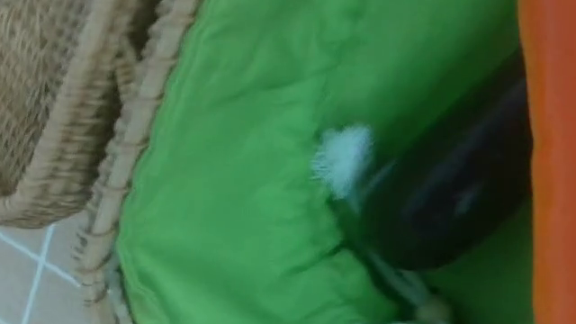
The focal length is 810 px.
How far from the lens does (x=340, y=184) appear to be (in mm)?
301

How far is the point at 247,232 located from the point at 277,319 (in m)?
0.032

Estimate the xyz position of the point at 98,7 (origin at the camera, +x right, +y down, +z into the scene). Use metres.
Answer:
(-0.055, -0.045, 0.251)

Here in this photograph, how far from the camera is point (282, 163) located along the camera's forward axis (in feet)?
0.952

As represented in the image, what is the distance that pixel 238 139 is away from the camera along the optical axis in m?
0.270

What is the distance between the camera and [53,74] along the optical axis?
0.326 meters

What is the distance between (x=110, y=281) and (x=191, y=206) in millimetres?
34

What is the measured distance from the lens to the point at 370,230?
29.1cm

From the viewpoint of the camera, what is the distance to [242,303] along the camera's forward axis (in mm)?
277

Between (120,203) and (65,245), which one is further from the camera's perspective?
(65,245)

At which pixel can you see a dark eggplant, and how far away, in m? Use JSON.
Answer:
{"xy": [446, 195], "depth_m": 0.264}

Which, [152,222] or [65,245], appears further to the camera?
[65,245]

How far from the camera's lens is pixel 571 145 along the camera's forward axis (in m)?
0.099

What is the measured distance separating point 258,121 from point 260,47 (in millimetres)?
29

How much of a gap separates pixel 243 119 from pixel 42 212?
8.3 centimetres

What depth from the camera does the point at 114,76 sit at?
256 mm

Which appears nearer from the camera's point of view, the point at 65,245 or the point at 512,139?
the point at 512,139

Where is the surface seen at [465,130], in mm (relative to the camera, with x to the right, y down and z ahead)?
(57, -10, 259)
